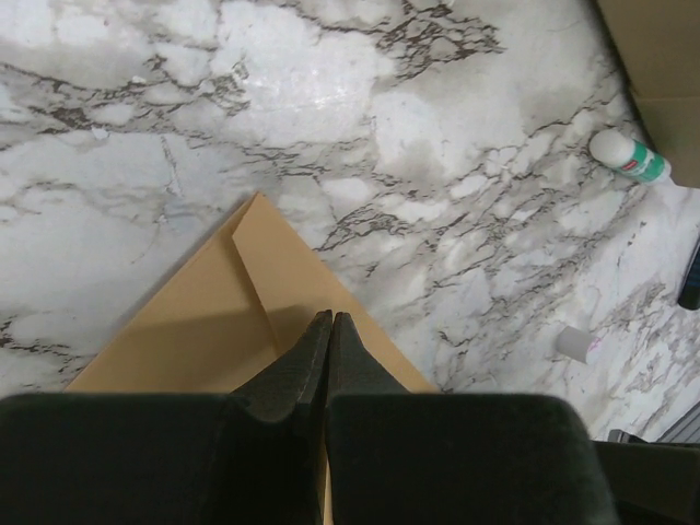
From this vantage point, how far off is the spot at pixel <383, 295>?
The estimated depth of the spot at pixel <383, 295> from the camera is 18.6 centimeters.
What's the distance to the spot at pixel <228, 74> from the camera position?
The spot at pixel <228, 74> has a depth from the camera of 12.7 centimeters.
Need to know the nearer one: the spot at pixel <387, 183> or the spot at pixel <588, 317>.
From the camera's viewpoint, the closer of the spot at pixel <387, 183> and the spot at pixel <588, 317> is the spot at pixel <387, 183>.
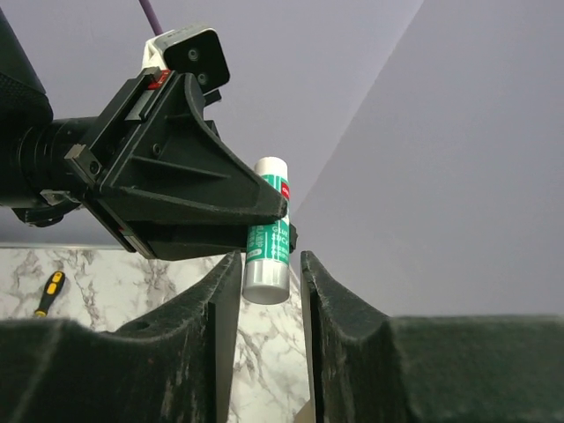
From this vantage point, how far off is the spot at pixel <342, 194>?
The estimated depth of the spot at pixel <342, 194> from the camera is 85.9 centimeters.
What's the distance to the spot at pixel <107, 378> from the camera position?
The spot at pixel <107, 378> has a depth from the camera of 4.6 centimeters.
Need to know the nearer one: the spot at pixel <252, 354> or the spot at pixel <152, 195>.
From the camera's viewpoint, the closer of the spot at pixel <252, 354> and the spot at pixel <152, 195> is the spot at pixel <152, 195>.
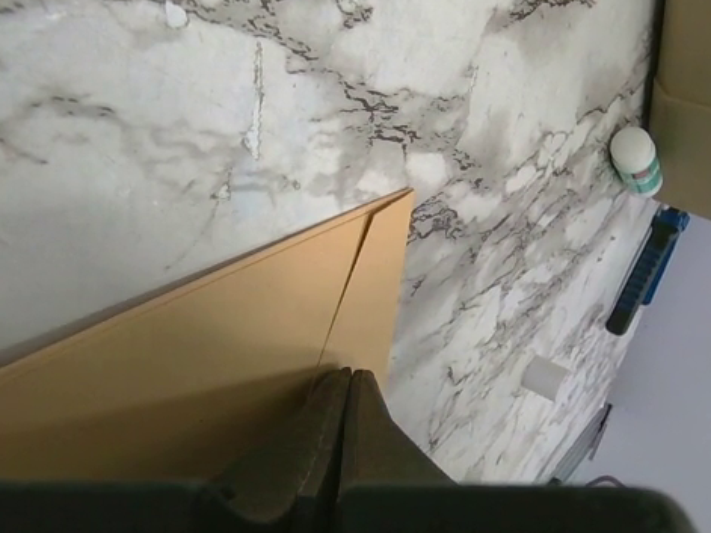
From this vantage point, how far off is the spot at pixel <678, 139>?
The estimated depth of the spot at pixel <678, 139> from the camera is 30.7 centimeters.
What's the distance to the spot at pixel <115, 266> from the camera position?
The spot at pixel <115, 266> has a depth from the camera of 8.7 centimeters.
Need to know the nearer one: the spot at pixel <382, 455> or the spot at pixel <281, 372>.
From the camera's viewpoint, the closer of the spot at pixel <382, 455> and the spot at pixel <281, 372> is the spot at pixel <382, 455>.
